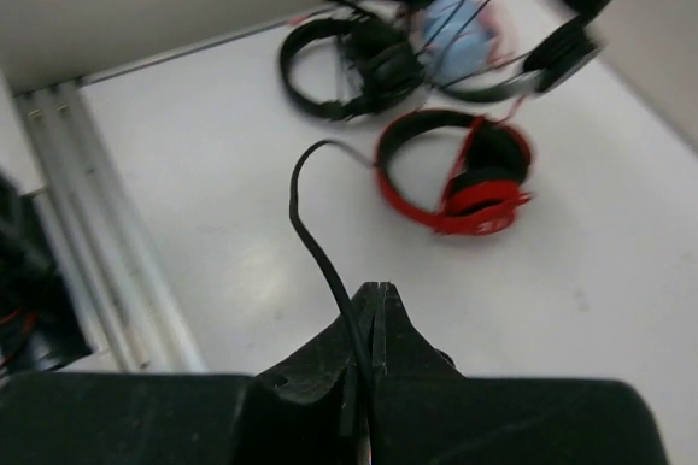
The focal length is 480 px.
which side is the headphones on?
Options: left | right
right

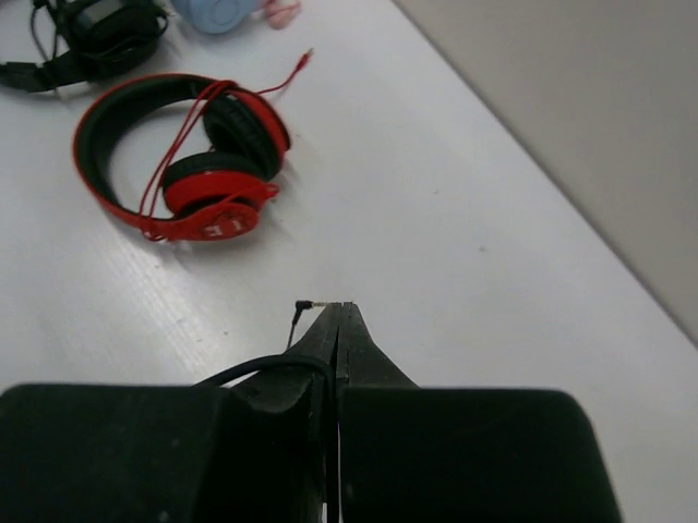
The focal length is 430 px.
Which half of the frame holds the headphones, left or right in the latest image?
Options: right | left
left

